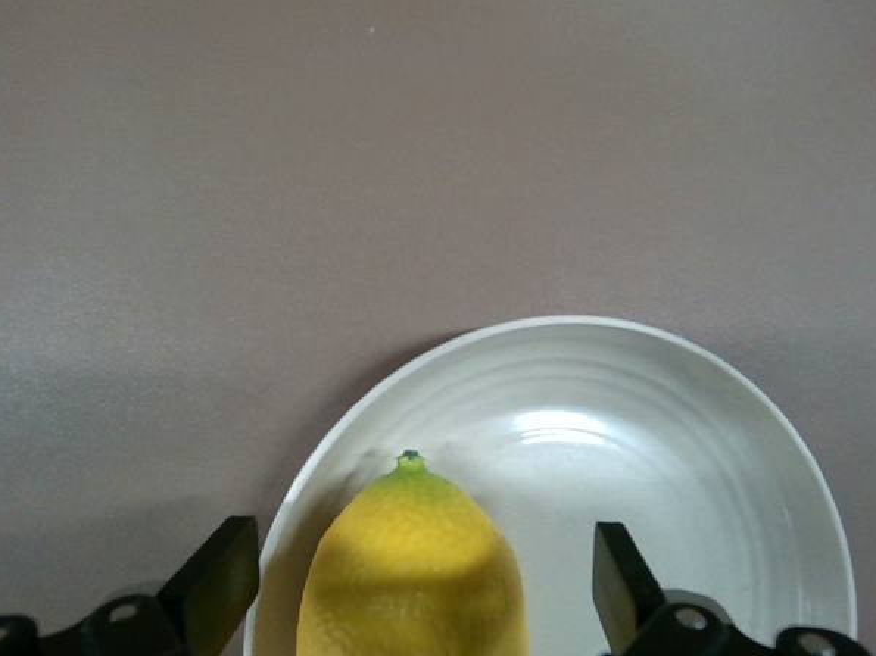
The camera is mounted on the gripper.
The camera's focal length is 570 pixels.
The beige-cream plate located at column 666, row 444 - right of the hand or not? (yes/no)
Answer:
yes
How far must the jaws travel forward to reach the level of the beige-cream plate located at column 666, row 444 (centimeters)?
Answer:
3.6 cm
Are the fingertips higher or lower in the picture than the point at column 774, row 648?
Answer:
higher
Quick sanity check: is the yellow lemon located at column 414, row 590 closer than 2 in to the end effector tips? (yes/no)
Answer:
yes
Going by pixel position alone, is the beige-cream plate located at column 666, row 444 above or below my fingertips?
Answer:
above
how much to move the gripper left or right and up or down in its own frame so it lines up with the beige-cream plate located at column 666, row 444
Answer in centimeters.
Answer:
right: 8.1 cm; up: 2.0 cm
